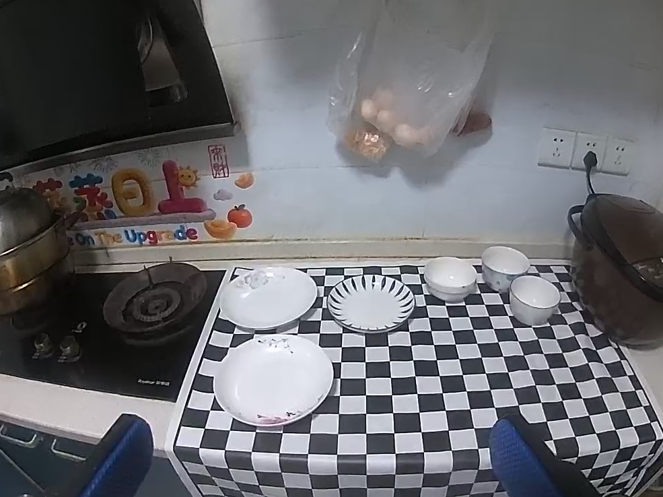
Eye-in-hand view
[request] If you wanted to hide one of these under the other, which would go on top, the plain bowl @ x=535, y=298 or the white plate @ x=269, y=380?
A. the plain bowl
B. the white plate
[reply] B.
[request] If someone wrote a plus sign in front of their answer for the length of the plain bowl @ x=535, y=298 minus the length of the white plate @ x=269, y=380, did they err?
A. yes
B. no
[reply] A.
